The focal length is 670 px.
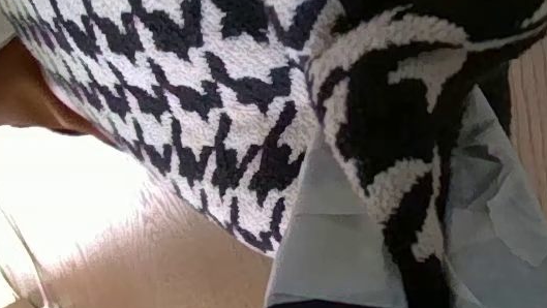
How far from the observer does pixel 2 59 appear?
1.165ft

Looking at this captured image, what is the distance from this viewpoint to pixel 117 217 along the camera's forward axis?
2.782 ft

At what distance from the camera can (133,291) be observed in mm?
923

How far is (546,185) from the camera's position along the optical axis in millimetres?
331

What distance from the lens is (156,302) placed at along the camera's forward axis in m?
0.876

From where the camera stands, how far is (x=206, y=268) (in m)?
0.715

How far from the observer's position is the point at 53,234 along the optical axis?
1101 mm

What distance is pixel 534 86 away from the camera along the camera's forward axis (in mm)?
309

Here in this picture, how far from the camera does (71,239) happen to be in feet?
3.403
